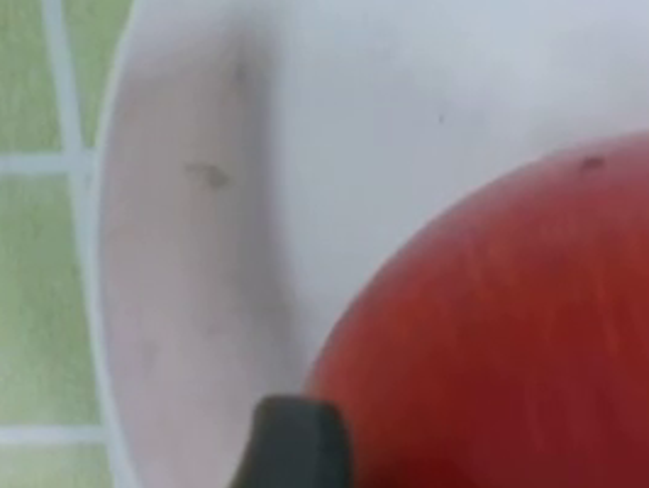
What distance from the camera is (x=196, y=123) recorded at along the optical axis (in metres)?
0.18

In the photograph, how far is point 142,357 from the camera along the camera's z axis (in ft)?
0.60

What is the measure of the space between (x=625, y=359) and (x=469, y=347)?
1.1 cm

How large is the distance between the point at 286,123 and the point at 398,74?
0.60 inches

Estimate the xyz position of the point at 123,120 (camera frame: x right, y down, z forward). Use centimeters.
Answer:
(-2.3, -1.4, 16.7)

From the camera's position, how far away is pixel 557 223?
0.360 ft

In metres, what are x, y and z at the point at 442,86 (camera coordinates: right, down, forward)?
(0.014, -0.019, 0.179)

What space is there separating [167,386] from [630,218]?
3.55 inches

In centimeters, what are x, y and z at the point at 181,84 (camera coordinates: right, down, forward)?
(-1.7, -1.9, 17.2)

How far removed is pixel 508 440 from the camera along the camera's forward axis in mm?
99

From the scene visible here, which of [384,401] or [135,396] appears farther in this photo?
[135,396]

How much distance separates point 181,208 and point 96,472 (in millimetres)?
47

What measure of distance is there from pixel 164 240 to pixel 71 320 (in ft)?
0.09

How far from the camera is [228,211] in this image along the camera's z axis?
18.6 centimetres

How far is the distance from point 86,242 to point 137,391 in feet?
0.08

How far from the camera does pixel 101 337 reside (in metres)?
0.18

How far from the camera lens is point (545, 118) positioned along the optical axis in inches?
7.06

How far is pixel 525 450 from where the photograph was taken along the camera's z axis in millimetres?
99

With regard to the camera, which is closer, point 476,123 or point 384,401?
point 384,401

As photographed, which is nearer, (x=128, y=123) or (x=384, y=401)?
(x=384, y=401)

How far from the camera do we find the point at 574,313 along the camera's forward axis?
0.10 metres
